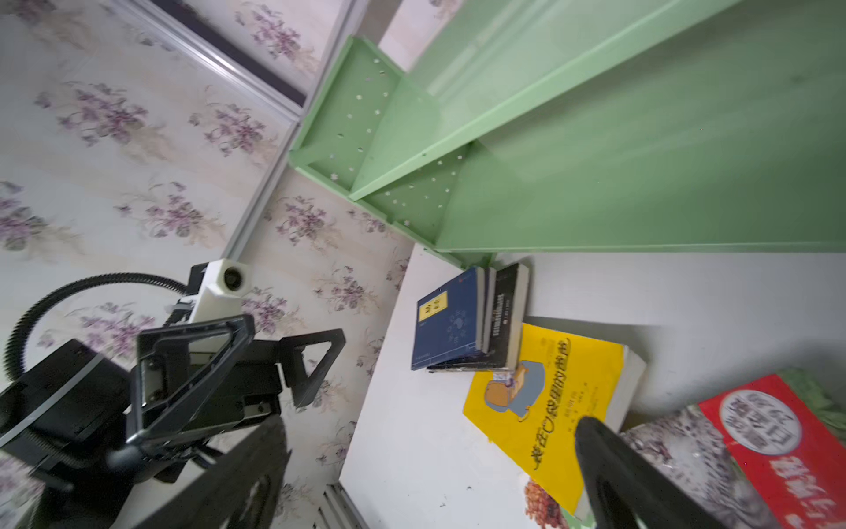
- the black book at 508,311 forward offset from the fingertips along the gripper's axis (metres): 0.290
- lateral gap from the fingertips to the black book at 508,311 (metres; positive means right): 0.116
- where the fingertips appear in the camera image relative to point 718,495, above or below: above
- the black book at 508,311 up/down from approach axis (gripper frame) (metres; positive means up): -0.160
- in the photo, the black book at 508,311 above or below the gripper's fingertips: above
